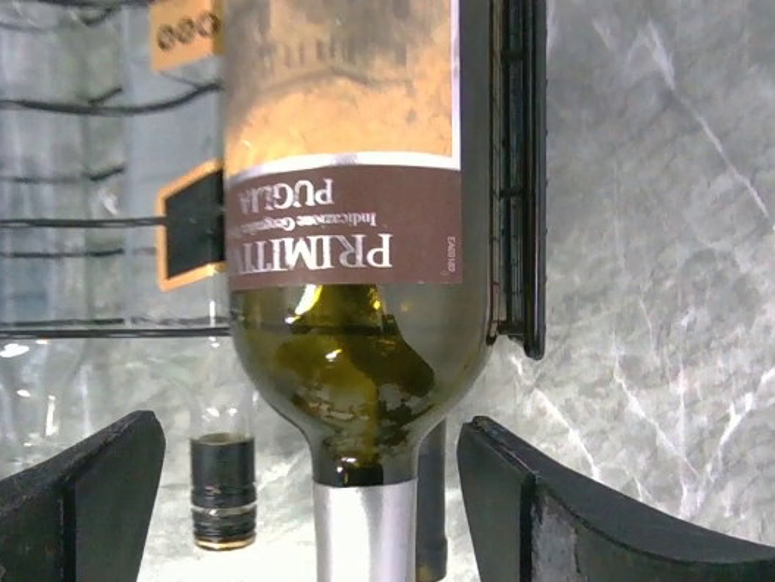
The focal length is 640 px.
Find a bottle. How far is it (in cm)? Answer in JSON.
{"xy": [360, 268], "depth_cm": 14.5}
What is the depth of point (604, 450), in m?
0.309
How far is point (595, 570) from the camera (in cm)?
7.2
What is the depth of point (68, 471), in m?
0.104
